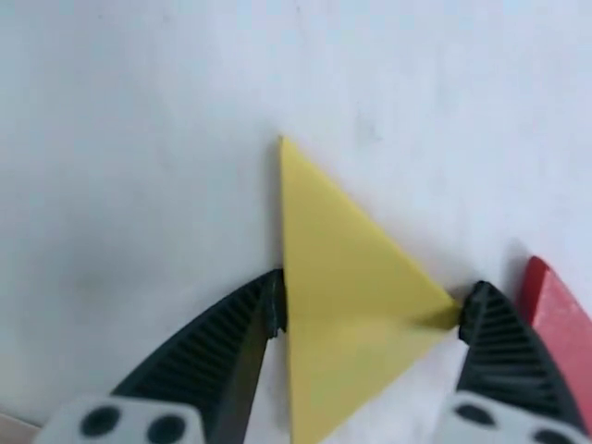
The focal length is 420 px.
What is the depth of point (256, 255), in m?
0.119
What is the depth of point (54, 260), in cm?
12.7
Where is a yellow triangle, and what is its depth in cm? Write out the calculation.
Pixel: (333, 250)
Edges: (286, 291), (437, 284)
Size in the image = √((437 - 286)² + (291 - 284)²) = 151 px
Physical size ≈ 4.1 cm
Distance from the camera = focal length × physical size / size in the image = 420 × 4.1 / 151 = 11.4 cm
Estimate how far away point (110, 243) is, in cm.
12.3
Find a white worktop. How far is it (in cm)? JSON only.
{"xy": [139, 139], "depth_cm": 11.3}
